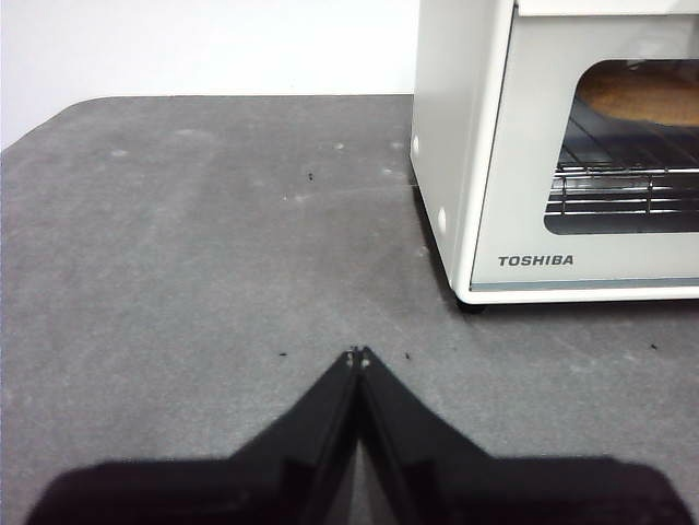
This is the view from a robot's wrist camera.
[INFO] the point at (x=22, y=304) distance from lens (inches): 12.6
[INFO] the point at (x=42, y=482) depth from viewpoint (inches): 8.7
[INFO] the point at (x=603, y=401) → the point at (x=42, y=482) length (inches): 10.6
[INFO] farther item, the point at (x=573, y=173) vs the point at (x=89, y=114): point at (x=89, y=114)
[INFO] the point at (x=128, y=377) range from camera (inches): 10.6
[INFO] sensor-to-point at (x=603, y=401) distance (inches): 10.0
